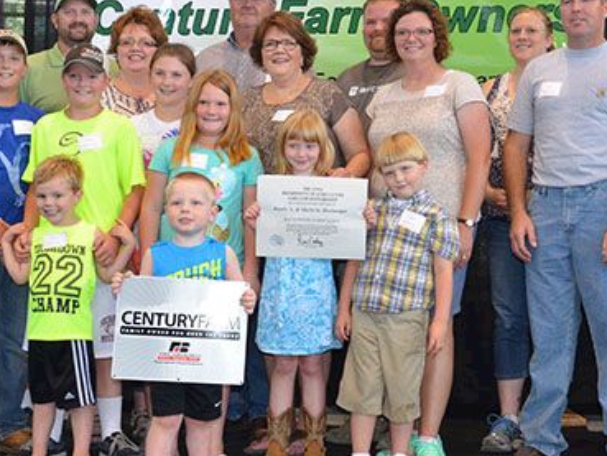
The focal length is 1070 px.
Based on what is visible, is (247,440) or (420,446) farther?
(247,440)

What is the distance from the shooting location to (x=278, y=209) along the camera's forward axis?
135 inches

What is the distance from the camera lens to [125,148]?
143 inches

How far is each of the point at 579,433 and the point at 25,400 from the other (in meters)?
2.20

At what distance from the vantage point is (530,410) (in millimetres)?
3642

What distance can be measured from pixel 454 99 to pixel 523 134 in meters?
0.27

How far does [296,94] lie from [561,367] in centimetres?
130

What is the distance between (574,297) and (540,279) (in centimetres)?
13

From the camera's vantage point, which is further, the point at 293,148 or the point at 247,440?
the point at 247,440

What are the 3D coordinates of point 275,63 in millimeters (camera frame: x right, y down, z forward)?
(-97, -573, 3712)

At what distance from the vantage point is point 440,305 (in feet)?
11.1

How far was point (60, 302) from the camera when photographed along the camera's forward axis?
343cm

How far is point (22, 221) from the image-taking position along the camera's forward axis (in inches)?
148

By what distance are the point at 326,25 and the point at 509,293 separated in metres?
1.73

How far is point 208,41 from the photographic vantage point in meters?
5.11

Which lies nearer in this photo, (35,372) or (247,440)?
(35,372)

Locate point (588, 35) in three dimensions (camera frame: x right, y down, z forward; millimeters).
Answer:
(933, -631, 3456)

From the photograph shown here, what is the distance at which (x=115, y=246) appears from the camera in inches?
138

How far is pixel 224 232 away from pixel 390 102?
2.40 feet

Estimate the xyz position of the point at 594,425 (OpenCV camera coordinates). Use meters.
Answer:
(1.26, 0.85, 4.61)

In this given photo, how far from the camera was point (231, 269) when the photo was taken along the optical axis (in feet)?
10.7
